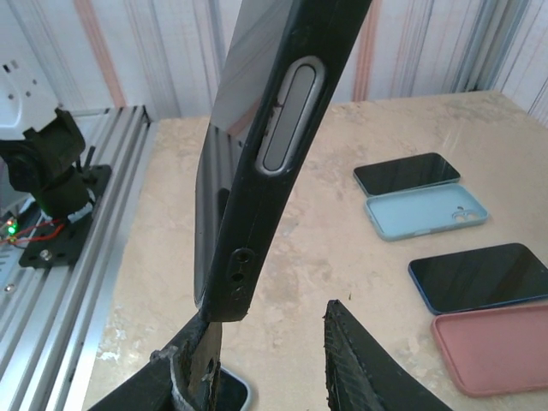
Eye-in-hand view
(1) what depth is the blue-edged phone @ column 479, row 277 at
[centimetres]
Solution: 37.3
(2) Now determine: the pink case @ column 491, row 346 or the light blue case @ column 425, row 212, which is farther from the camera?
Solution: light blue case
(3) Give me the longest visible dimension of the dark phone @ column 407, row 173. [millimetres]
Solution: 150
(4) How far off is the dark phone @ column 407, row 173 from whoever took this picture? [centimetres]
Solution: 50.8
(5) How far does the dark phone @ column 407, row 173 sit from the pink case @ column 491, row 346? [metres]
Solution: 0.260
